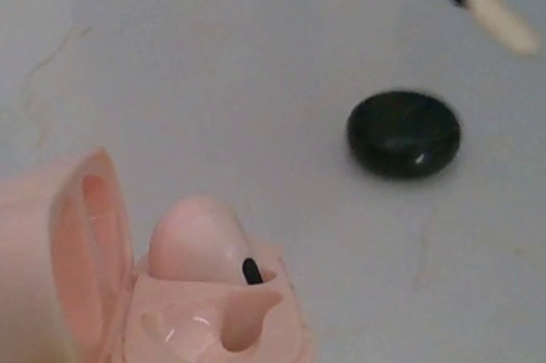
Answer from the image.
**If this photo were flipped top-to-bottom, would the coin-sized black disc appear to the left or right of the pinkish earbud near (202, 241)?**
right

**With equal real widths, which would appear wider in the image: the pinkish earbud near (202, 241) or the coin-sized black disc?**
the pinkish earbud

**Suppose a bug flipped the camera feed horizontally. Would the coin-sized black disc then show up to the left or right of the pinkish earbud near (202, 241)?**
left

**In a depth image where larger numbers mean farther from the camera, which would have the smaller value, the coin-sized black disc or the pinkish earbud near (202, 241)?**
the pinkish earbud

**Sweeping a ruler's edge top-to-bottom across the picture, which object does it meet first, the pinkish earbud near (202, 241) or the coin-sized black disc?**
the coin-sized black disc

